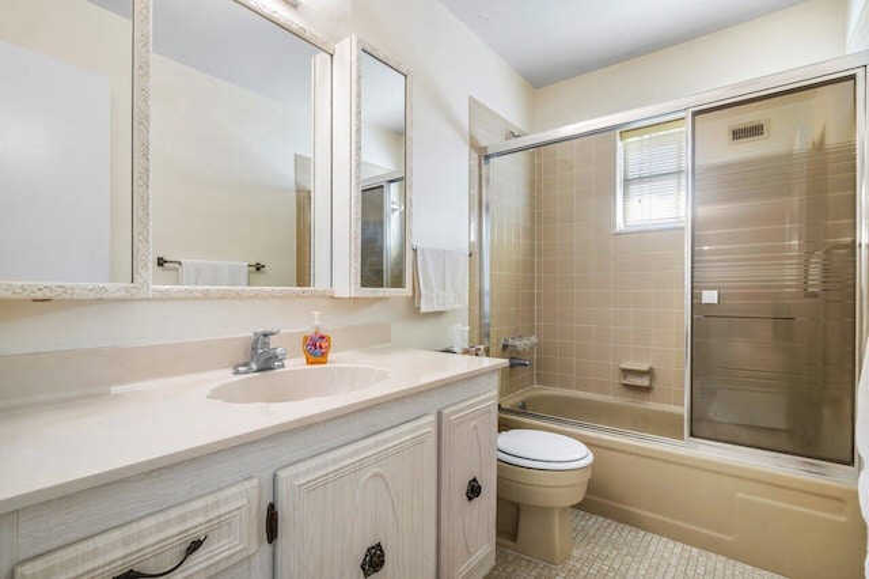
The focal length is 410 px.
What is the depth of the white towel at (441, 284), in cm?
195.1
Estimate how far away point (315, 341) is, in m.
1.373
